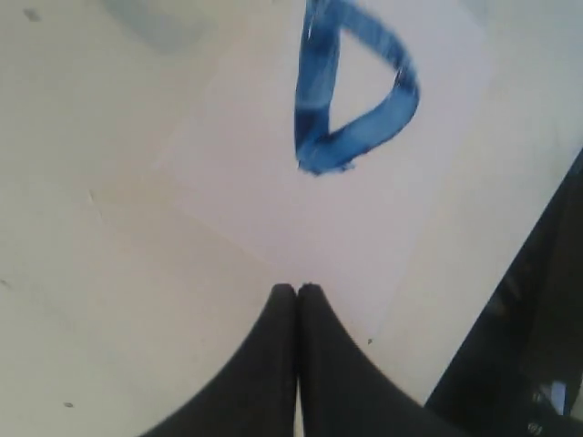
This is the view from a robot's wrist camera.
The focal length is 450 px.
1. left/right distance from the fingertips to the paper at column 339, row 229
Close to 3.6 cm to the right.
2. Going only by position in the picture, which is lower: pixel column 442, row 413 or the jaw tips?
In the picture, pixel column 442, row 413 appears lower than the jaw tips.
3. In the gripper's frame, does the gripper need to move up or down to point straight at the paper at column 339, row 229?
Move down.
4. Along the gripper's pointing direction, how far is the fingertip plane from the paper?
It's 21.3 cm.
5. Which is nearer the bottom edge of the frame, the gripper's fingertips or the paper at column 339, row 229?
The gripper's fingertips are closer to the bottom edge than the paper at column 339, row 229.
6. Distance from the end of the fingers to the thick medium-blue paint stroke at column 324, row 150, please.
Looks like 23.6 cm.
